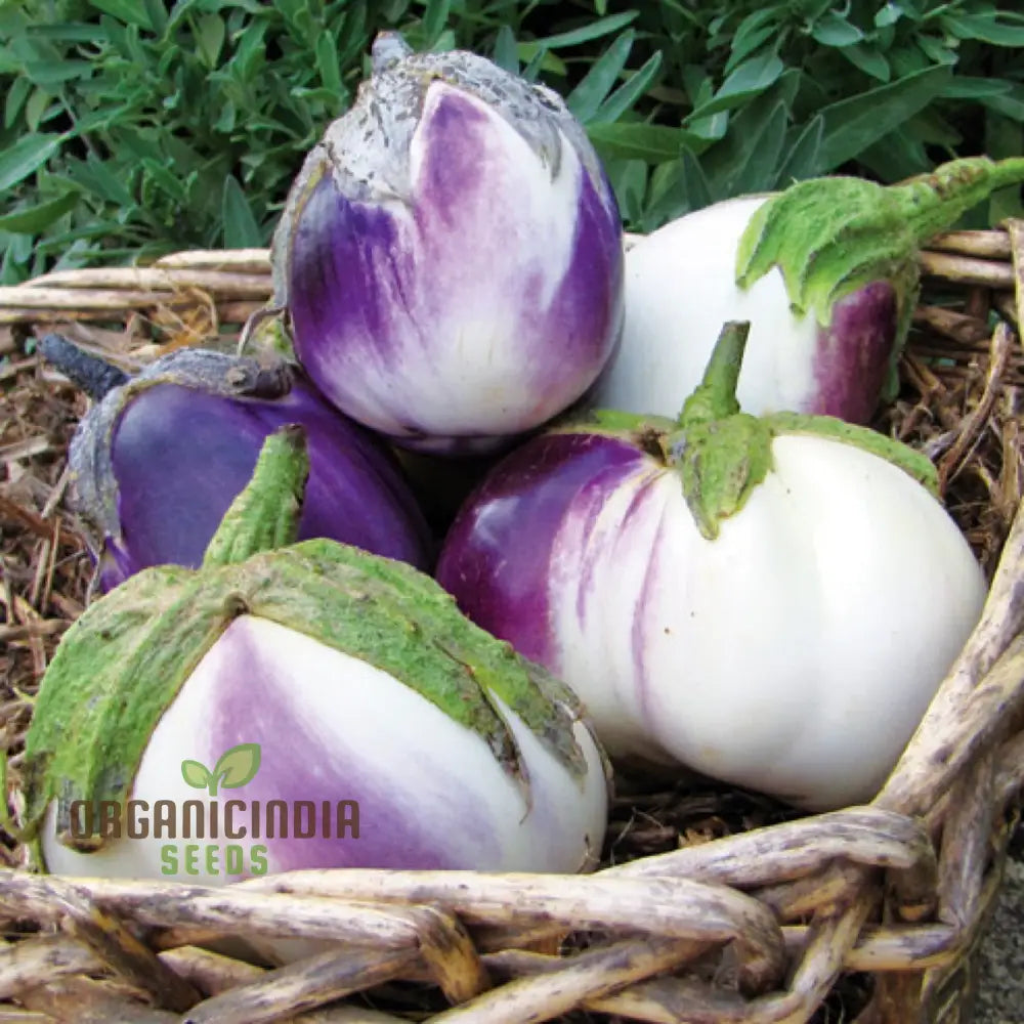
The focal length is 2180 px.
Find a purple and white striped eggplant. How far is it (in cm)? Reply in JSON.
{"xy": [302, 718], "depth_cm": 38.5}
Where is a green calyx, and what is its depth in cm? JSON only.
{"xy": [283, 592], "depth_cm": 39.9}
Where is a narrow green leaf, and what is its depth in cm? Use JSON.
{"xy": [876, 115], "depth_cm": 66.3}
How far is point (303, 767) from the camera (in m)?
0.383
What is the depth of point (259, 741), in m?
0.385
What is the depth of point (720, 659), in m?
0.424
